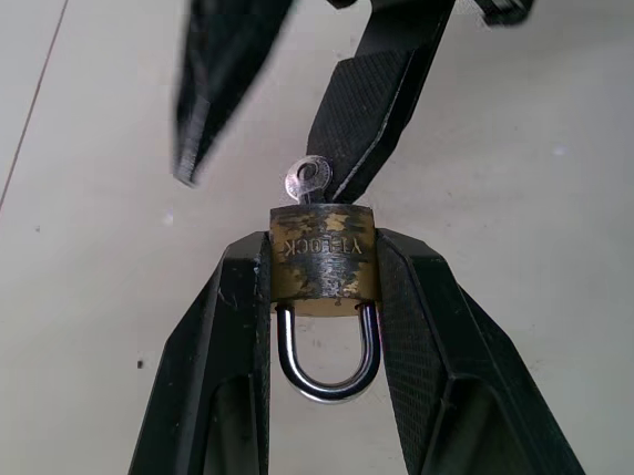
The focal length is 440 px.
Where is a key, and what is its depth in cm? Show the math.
Pixel: (307, 181)
Edges: (290, 196), (326, 160)
Size in pixels = sqrt((326 - 290)^2 + (196 - 160)^2) = 51 px
Actual size: about 1.3 cm
Depth = focal length * actual size / size in pixels = 440 * 1.3 / 51 = 11.2 cm
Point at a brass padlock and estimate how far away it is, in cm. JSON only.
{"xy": [324, 253], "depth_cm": 9.2}
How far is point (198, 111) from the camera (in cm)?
8.2
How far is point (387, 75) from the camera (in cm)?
10.8
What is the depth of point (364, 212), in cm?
9.7
